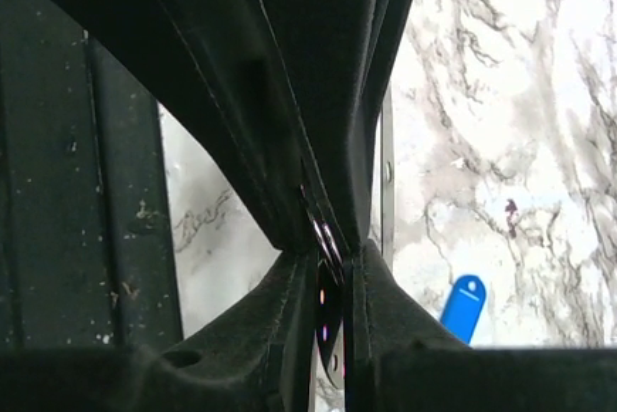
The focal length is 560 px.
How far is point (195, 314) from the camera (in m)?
0.288
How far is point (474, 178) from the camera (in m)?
0.355
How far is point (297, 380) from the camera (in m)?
0.091
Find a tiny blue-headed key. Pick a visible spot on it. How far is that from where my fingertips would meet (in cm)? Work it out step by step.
Where the fingertips would meet: pixel (337, 250), depth ≈ 14.9 cm
Tiny blue-headed key: pixel (460, 316), depth ≈ 33.3 cm
Ahead = object depth - fingertip depth = 33.3 - 14.9 = 18.4 cm
Right of the fingertips ≈ 6.6 cm
Down from the fingertips ≈ 6.3 cm
Total distance = √(ahead² + right² + down²) = √(18.4² + 6.6² + 6.3²) = 20.5 cm
